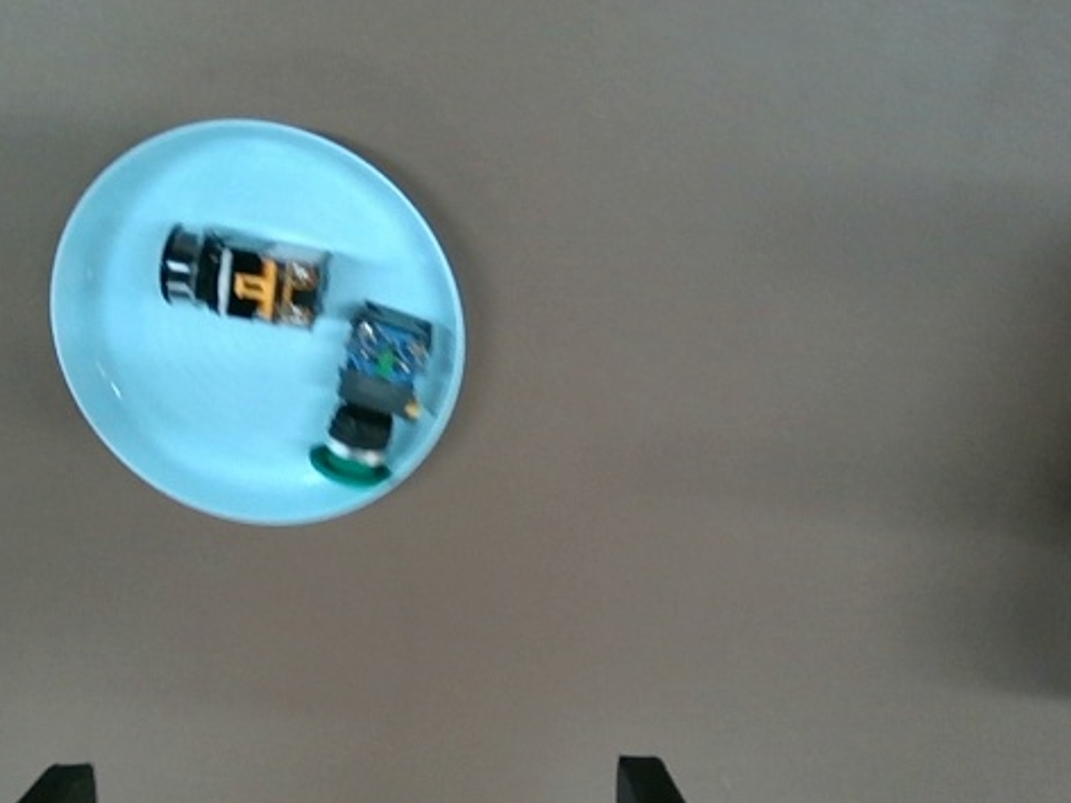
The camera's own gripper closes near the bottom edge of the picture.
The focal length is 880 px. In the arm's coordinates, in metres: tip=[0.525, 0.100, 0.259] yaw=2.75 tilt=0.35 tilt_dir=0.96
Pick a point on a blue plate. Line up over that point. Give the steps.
Blue plate: pixel (139, 402)
Where the gripper would land: (437, 346)
Error right in the picture ≈ -0.144 m
Error up in the picture ≈ -0.030 m
Picture right, in the arm's axes = (cos(yaw), sin(yaw)) = (cos(2.75), sin(2.75)) = (-0.924, 0.382)
Picture up, in the arm's axes = (-sin(yaw), cos(yaw)) = (-0.382, -0.924)
Move = error right × picture right + error up × picture up = -0.144 × (-0.924, 0.382) + (-0.030) × (-0.382, -0.924) = (0.145, -0.027) m
New position = tip + move = (0.525, 0.100) + (0.145, -0.027) = (0.670, 0.073) m
Length of the move = √(0.145² + (-0.027)²) = 0.147 m
Lined up to begin with (within 0.02 m)? 0.147 ≥ 0.02, so no
